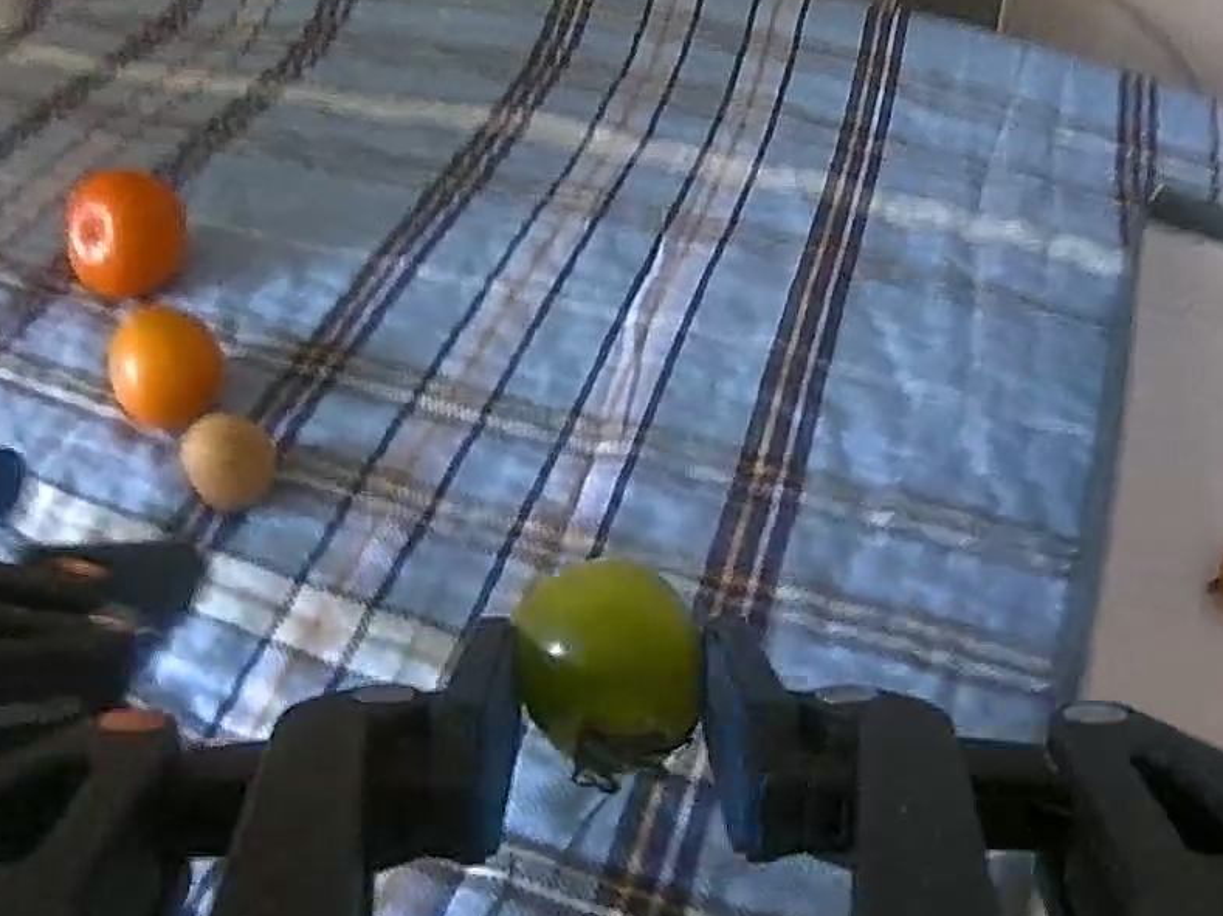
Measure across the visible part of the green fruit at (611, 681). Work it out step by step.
True size ≈ 2.7 cm
Opposite edges: (599, 560), (621, 775)
Size in pixels = √((621 − 599)² + (775 − 560)²) = 216 px
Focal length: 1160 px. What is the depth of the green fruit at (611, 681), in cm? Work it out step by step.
Depth = focal length × true size ÷ size in pixels = 1160 × 2.7 ÷ 216 = 14.5 cm
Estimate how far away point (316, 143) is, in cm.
40.2
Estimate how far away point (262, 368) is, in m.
0.307
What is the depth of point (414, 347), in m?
0.315
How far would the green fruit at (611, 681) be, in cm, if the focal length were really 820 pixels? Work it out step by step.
Depth = focal length × true size ÷ size in pixels = 820 × 2.7 ÷ 216 = 10.2 cm
